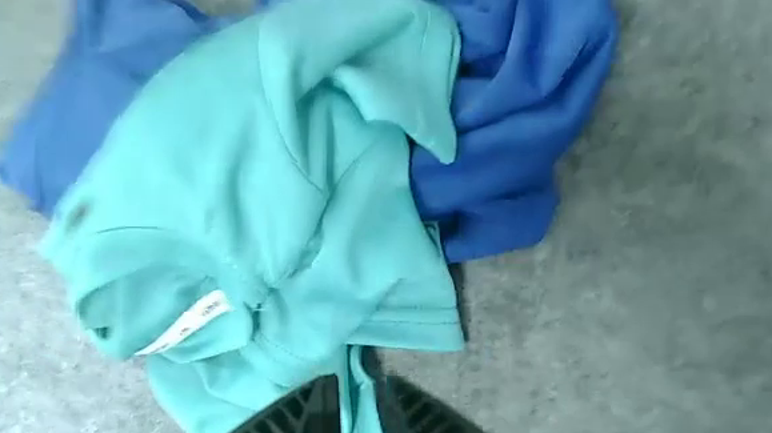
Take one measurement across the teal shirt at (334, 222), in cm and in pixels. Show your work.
Actual span ≈ 18.2 cm
Opposite edges: (178, 422), (455, 70)
Span in the image = √((455 - 178)² + (422 - 70)²) = 448 px
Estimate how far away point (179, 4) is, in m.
0.256
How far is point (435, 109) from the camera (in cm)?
20.8
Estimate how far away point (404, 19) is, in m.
0.213
